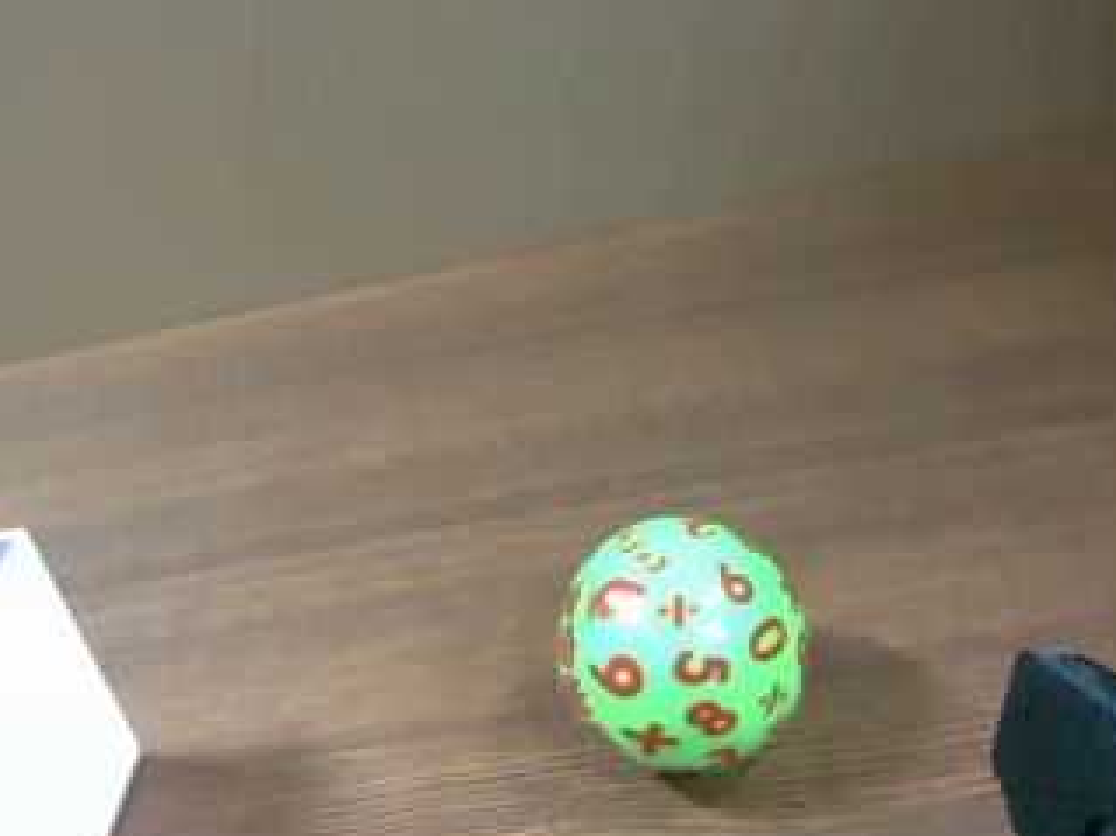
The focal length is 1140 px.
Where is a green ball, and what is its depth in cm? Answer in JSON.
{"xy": [680, 624], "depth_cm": 27.7}
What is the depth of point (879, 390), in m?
0.447
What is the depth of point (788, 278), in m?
0.545
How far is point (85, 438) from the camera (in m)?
0.558
